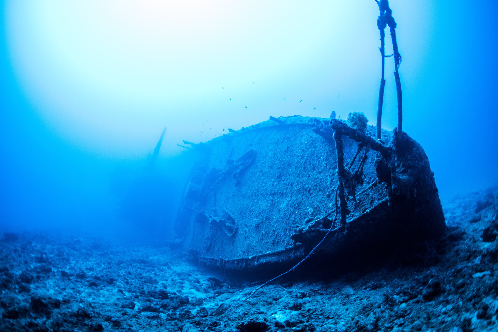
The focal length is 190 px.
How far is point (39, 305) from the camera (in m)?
2.97
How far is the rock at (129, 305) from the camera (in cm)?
403.1
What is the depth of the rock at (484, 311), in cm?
154.9
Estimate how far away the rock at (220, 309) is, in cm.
349.4
